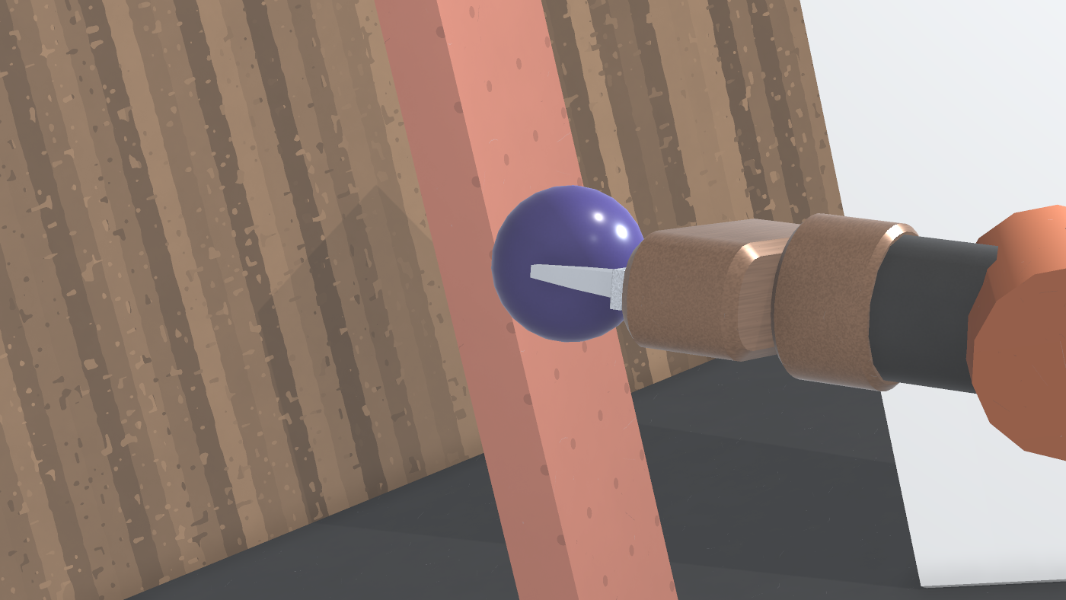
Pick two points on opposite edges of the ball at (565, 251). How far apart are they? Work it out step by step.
Physical size: about 6.6 cm
Endpoints: (544, 338), (582, 187)
Size in the image = sqrt((582 - 544)^2 + (338 - 187)^2) = 156 px
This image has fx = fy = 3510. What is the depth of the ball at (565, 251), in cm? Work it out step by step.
Depth = focal length * physical size / size in the image = 3510 * 6.6 / 156 = 148.5 cm
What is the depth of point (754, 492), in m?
3.84
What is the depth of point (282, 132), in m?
3.98
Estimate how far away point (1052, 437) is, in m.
1.35
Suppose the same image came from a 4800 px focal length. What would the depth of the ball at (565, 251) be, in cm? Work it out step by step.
Depth = focal length * physical size / size in the image = 4800 * 6.6 / 156 = 203.1 cm
